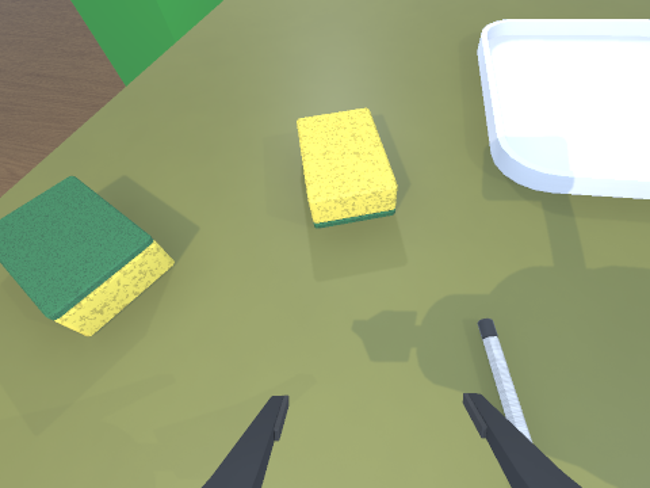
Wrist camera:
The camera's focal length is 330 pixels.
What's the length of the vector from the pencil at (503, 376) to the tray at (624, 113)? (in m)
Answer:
0.295m.
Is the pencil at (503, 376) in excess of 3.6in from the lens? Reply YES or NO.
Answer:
YES.
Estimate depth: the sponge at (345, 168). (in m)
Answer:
0.247m.
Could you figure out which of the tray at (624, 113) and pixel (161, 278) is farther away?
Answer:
The tray at (624, 113).
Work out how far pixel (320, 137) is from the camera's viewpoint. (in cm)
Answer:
27.2cm.
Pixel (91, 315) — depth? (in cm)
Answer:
22.2cm.
